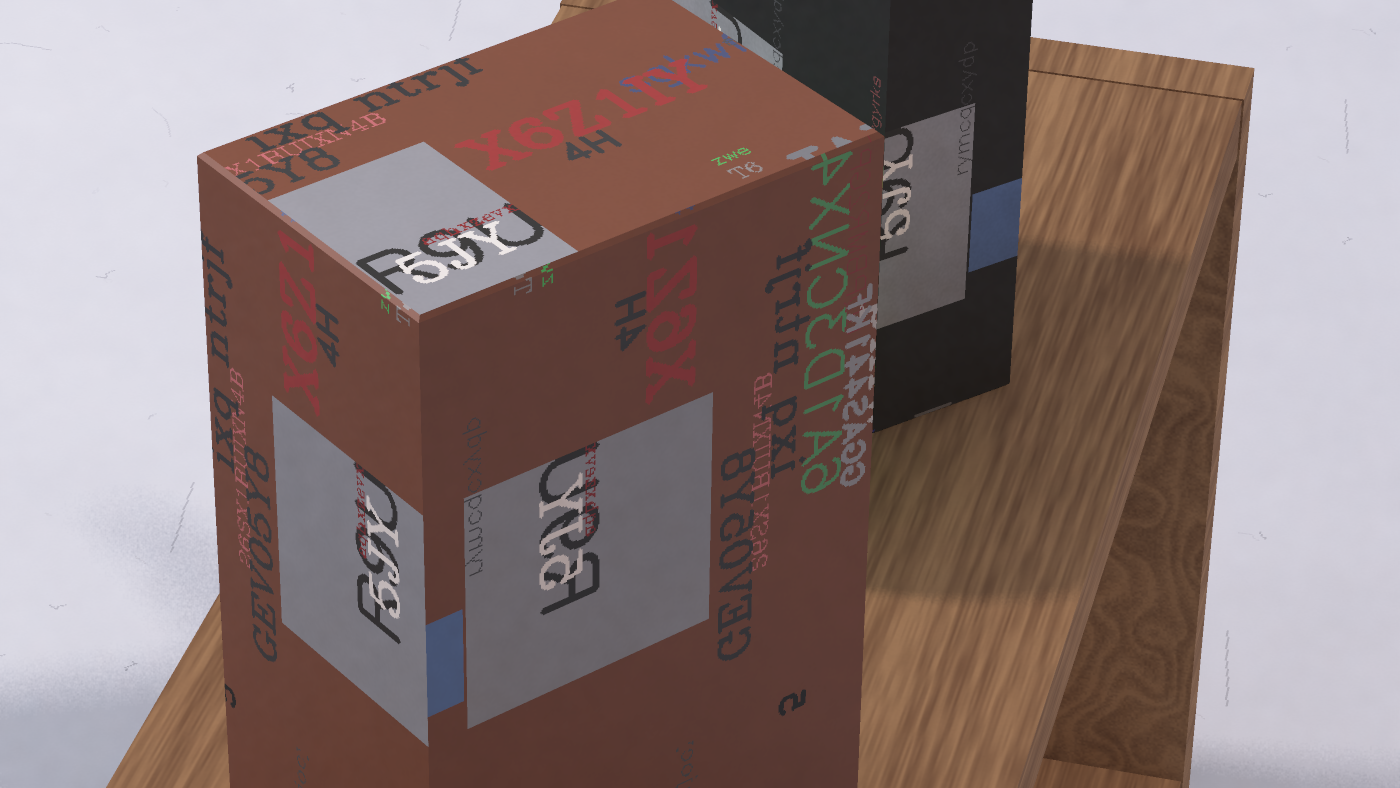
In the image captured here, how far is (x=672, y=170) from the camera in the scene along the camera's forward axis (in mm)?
765

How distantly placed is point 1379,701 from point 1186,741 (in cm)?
8.6

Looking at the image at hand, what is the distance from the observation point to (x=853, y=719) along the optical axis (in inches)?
33.16

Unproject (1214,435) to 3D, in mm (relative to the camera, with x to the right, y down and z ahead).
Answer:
(127, 10, 1178)

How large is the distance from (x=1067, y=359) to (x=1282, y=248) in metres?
0.467

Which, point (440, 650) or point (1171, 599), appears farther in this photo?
point (1171, 599)

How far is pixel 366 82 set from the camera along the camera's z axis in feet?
5.124

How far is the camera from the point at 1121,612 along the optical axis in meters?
1.213

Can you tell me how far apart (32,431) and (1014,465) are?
1.553 feet

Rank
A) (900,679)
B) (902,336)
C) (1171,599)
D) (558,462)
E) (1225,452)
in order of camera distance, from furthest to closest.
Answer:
(1225,452) > (1171,599) > (902,336) > (900,679) > (558,462)

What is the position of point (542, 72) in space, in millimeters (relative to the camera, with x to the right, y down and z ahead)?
(-26, -53, 791)

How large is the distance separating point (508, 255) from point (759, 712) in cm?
11.9

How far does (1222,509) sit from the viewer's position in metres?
1.367

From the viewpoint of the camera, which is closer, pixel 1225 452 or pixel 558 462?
pixel 558 462

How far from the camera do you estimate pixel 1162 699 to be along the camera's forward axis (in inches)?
48.22

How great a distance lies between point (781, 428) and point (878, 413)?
0.689 feet

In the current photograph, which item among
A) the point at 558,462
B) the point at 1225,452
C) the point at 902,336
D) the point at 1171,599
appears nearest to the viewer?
the point at 558,462

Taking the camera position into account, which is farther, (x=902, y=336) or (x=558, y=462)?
(x=902, y=336)

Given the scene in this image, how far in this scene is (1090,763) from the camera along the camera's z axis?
1242 millimetres

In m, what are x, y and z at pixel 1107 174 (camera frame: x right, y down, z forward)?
(0.094, -0.051, 1.095)

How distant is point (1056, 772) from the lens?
4.069ft

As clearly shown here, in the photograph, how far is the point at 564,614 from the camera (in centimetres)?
78.0

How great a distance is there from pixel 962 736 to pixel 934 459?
94mm
